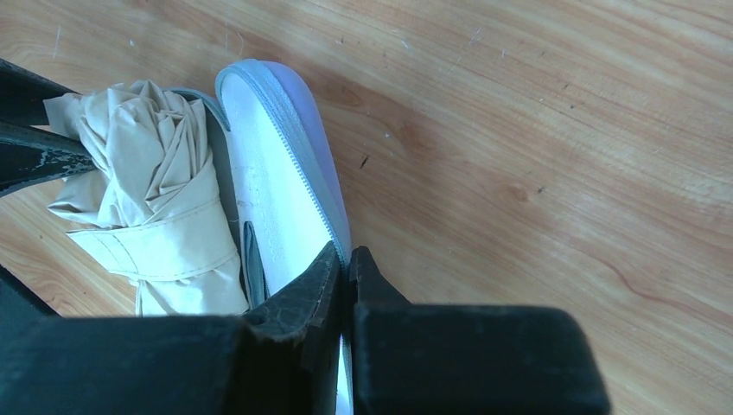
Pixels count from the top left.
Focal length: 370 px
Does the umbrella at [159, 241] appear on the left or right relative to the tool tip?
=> left
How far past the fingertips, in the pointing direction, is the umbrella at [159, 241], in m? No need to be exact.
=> The umbrella at [159, 241]: 0.01 m.
